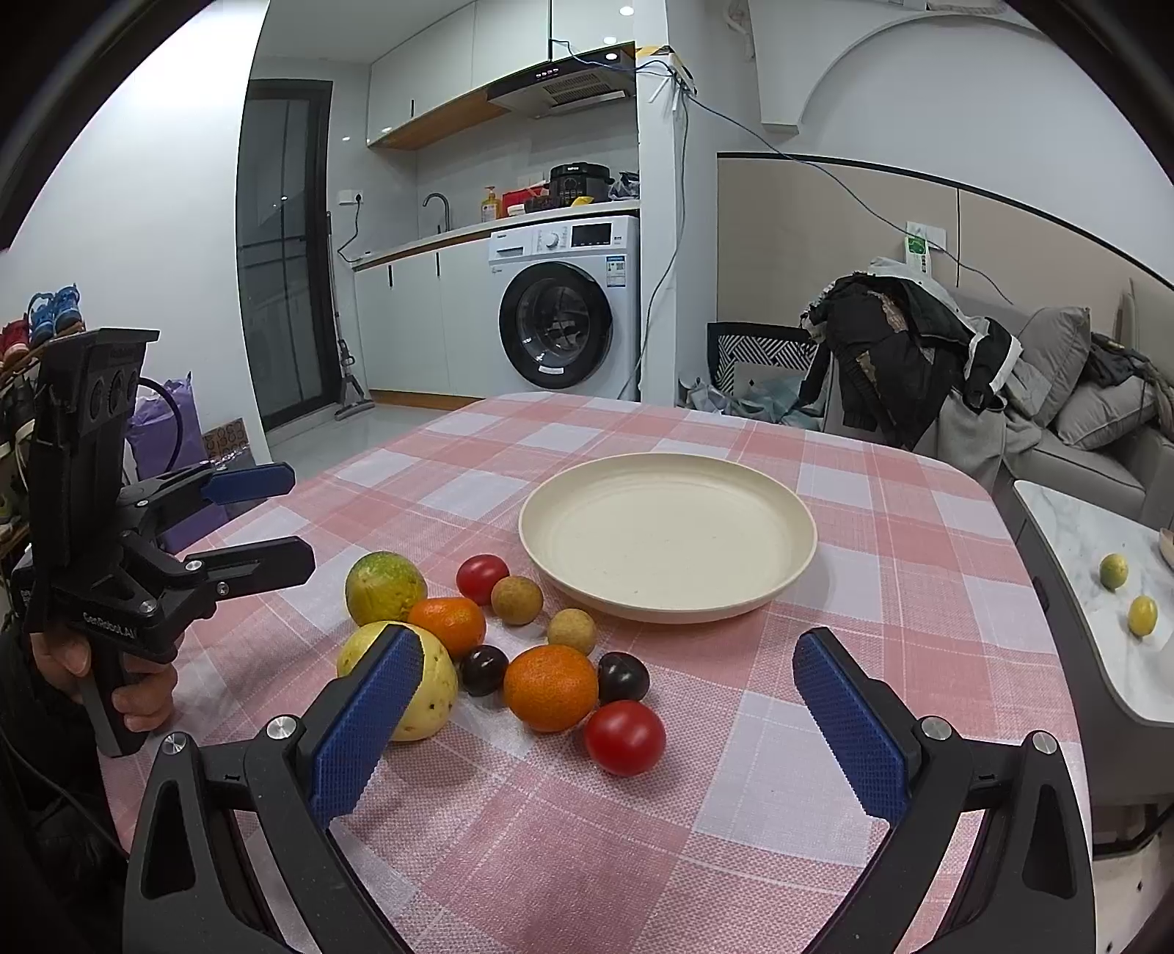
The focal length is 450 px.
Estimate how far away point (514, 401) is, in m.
0.67
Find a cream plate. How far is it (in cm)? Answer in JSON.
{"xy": [650, 538], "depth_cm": 32.0}
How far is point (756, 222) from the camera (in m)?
1.91
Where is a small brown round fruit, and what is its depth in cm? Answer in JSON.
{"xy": [515, 597], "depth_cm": 23.9}
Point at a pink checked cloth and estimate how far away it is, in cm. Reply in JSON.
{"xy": [486, 836], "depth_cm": 13.6}
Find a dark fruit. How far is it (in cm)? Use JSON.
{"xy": [483, 671], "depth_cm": 19.6}
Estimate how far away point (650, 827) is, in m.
0.14
